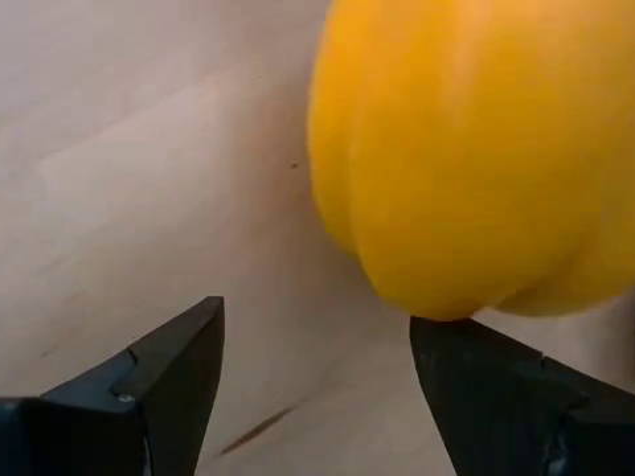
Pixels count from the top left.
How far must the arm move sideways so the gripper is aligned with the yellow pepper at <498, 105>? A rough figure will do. 1 inch right
